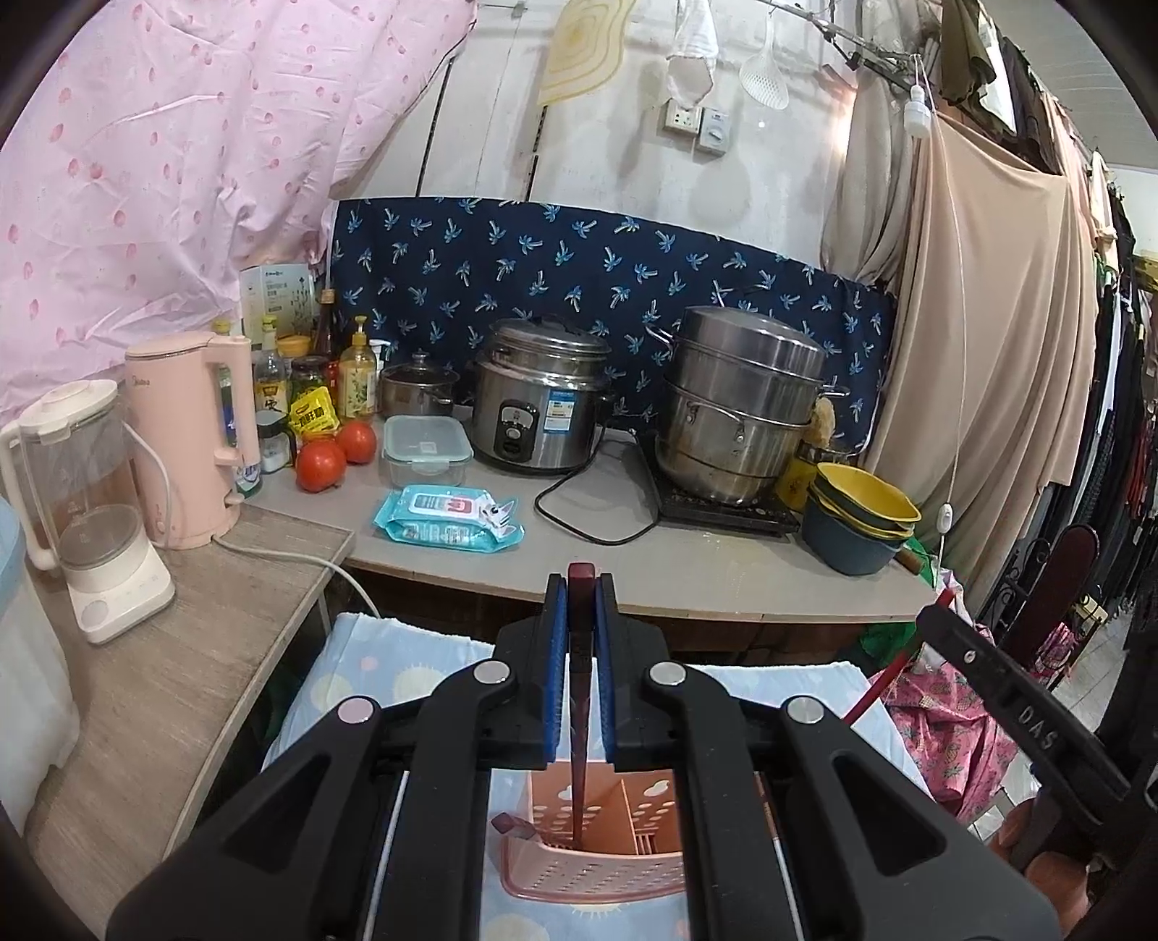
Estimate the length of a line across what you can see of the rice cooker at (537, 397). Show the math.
Actual size ~ 22.5 cm
Endpoints: (475, 390), (598, 405)
Apparent size = sqrt((598 - 475)**2 + (405 - 390)**2) = 124 px
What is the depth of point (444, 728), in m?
0.062
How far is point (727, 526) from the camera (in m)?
0.754
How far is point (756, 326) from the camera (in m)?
0.633
